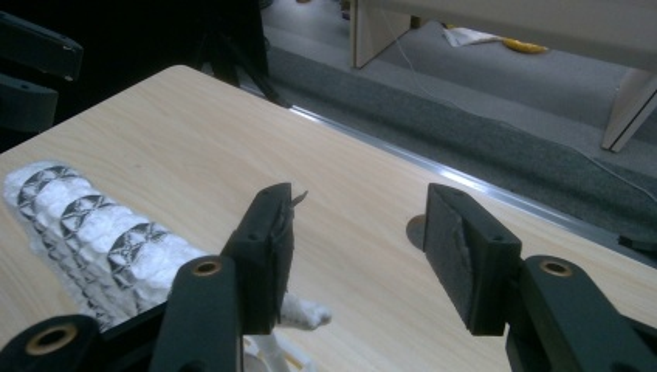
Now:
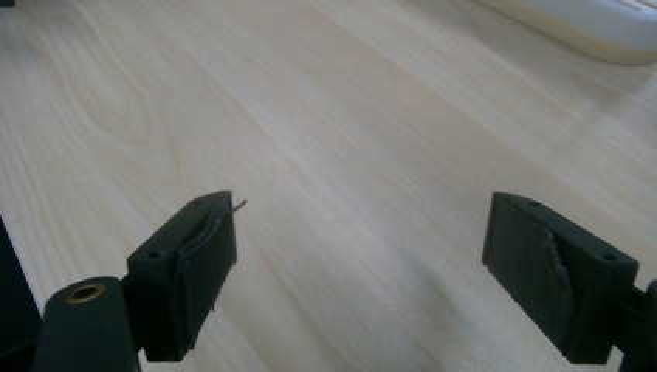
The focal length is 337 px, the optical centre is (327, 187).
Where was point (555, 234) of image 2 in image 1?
on the gripper
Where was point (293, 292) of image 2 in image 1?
out of view
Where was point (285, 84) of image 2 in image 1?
out of view
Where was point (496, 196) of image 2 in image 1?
on the gripper
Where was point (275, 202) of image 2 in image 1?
out of view
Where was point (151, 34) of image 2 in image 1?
out of view
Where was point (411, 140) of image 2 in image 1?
out of view
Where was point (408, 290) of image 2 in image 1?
out of view
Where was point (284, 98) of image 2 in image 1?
out of view
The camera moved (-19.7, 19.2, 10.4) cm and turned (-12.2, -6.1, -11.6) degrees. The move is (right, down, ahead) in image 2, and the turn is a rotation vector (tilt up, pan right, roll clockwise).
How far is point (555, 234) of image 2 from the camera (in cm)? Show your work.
In image 1: it moves with the camera, so can't triangulate
Depth ≈ 7.3 cm
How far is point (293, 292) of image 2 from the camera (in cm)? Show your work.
In image 1: out of view, so can't triangulate
Depth ≈ 12.5 cm
